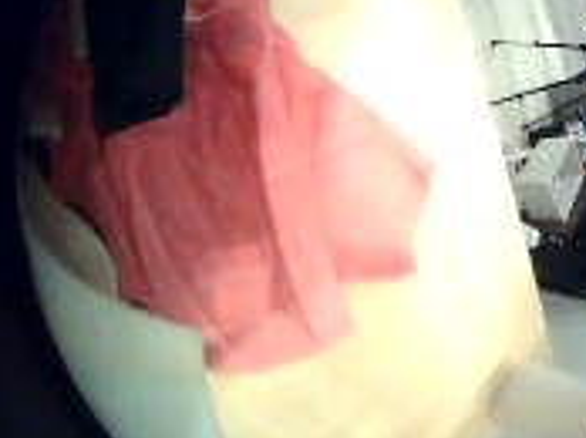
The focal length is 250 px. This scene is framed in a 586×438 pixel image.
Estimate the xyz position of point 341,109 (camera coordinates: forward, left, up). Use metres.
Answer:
(0.229, -0.038, 0.099)

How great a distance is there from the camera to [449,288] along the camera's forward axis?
292 mm

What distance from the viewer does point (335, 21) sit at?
8.94 inches

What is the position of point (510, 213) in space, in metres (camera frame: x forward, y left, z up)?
(0.291, -0.314, -0.009)

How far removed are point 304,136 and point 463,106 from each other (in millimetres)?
228

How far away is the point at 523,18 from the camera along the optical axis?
901mm

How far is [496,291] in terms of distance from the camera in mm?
308

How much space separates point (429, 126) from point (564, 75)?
2322 millimetres

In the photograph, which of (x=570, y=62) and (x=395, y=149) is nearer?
(x=395, y=149)

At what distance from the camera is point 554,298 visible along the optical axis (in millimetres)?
840

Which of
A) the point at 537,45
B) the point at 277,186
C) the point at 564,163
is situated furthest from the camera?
the point at 564,163

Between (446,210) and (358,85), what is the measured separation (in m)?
0.182

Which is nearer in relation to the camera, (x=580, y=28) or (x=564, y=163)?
(x=564, y=163)

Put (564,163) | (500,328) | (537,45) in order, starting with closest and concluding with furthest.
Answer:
1. (500,328)
2. (537,45)
3. (564,163)

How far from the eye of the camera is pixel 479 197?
279 millimetres

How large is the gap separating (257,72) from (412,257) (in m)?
0.225

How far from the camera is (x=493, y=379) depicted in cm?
33.7

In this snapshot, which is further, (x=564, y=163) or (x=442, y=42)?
(x=564, y=163)

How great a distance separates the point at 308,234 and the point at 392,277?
122 mm

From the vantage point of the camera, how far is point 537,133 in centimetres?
100.1

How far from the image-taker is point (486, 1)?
0.873 meters

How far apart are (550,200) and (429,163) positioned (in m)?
1.049

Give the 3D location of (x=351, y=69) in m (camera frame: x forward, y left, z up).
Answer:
(0.237, -0.045, 0.150)
